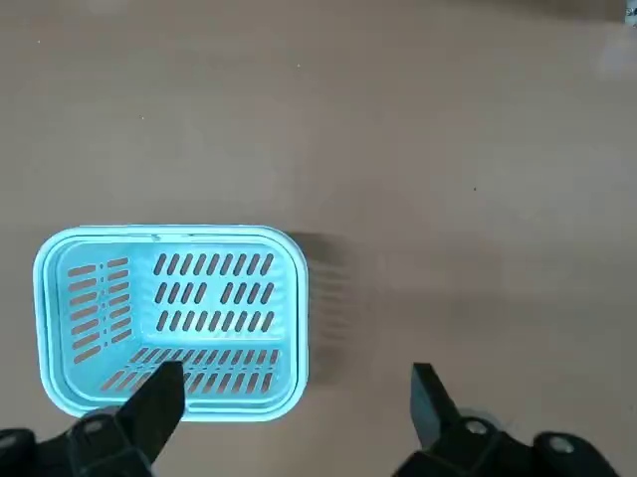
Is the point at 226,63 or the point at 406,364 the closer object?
the point at 226,63

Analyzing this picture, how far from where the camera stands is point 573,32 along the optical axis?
58.1cm

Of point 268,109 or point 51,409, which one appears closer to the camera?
point 268,109

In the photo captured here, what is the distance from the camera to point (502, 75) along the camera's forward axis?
1.935 ft

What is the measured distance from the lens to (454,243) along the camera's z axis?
61.6 cm

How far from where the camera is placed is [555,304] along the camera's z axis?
62.1 cm

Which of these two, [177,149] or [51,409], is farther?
[51,409]

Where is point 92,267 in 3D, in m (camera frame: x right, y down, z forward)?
(-0.312, 0.033, 0.524)

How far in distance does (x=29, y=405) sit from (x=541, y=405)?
0.870m

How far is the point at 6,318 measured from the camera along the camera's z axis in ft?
2.114

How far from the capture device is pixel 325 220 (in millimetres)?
618

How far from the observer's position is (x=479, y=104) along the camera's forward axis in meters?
0.595

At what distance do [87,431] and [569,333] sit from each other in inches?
28.07

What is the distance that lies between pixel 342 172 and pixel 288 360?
296 millimetres

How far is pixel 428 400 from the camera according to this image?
113 millimetres

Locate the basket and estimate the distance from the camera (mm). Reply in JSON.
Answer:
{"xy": [168, 318], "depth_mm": 635}

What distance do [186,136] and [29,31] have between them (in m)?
0.292

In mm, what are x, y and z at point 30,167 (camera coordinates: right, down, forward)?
(-470, -124, 620)
